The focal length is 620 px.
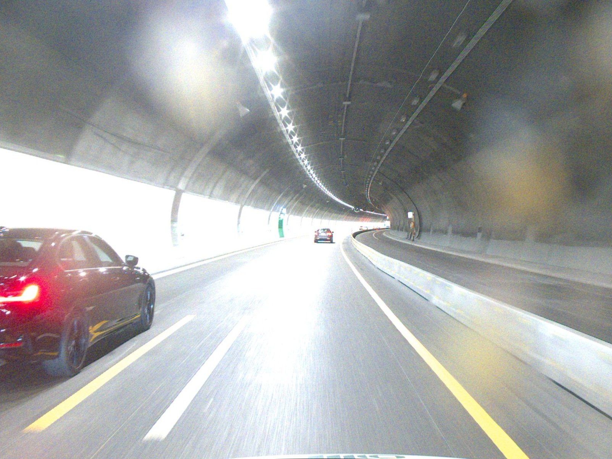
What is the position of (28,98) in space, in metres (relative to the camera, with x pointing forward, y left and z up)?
(13.03, 5.77, 2.59)

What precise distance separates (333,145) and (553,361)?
4703cm

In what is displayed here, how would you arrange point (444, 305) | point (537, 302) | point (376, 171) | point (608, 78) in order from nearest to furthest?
1. point (444, 305)
2. point (537, 302)
3. point (608, 78)
4. point (376, 171)

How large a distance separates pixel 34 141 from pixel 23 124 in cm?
87

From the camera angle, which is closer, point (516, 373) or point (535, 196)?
point (516, 373)

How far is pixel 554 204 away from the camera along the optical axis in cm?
2591

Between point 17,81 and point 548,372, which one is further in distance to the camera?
point 17,81

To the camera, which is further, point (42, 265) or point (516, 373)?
point (516, 373)

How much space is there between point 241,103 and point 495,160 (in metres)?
13.2

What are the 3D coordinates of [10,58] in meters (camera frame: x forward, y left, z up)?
(11.61, 5.48, 3.03)

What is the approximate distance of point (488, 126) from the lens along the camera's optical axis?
27940 millimetres

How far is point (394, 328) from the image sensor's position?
9.37m

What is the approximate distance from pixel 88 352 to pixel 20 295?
2.28 metres

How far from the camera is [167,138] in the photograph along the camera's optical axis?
23008 millimetres

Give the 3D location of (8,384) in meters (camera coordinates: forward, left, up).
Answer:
(4.90, 2.32, -1.15)

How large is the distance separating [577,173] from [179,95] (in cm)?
1475

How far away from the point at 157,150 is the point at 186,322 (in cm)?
1398

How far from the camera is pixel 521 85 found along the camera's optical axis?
71.2 feet

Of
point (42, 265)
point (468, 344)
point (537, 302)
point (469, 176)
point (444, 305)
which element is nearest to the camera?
point (42, 265)

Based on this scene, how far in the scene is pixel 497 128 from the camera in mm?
27164

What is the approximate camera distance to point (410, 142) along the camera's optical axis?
4234cm

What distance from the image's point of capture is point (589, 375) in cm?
556

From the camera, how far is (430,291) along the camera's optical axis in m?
13.0
